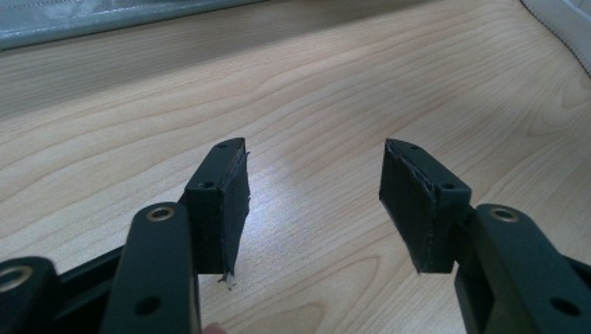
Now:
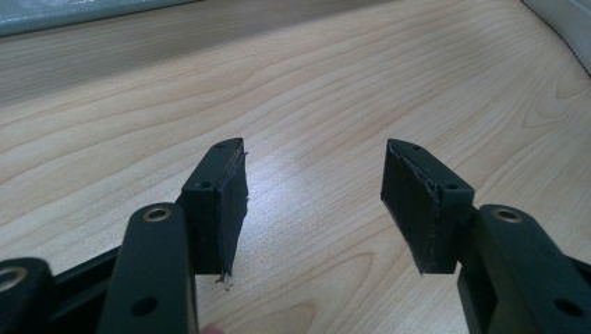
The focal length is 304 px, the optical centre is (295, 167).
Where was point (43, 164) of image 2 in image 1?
[68, 166]
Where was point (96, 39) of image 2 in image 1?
[117, 47]
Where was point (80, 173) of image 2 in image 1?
[102, 175]
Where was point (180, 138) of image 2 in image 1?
[196, 143]
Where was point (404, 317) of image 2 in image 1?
[410, 319]
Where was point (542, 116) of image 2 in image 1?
[548, 124]
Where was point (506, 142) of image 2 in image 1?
[511, 150]
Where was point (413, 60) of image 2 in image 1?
[420, 69]
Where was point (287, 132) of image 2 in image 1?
[298, 138]
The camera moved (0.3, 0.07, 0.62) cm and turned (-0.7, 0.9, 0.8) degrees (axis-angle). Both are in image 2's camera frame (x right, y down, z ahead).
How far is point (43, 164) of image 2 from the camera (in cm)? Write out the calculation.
Match in image 1: (68, 166)
Lens distortion: small
With the camera's turn undone = (68, 166) rotated by (0.7, -0.9, -0.8) degrees = (60, 165)
Parallax in x = 60 - 43 = 17 px
Pixels from centre = 60 - 295 = -235 px
Depth = (focal length * move right - pixels from centre * move ahead) / parallax = (304 * 0.3 - (-235) * 0.62) / 17 = (91.2 - (-145.7)) / 17 = 236.9 / 17 = 13.9 cm
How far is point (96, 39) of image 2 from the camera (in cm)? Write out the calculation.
Match in image 1: (117, 47)
Lens distortion: small
With the camera's turn undone = (117, 47) rotated by (0.7, -0.9, -0.8) degrees = (108, 44)
Parallax in x = 108 - 96 = 12 px
Pixels from centre = 108 - 295 = -187 px
Depth = (focal length * move right - pixels from centre * move ahead) / parallax = (304 * 0.3 - (-187) * 0.62) / 12 = (91.2 - (-115.94)) / 12 = 207.14 / 12 = 17.3 cm
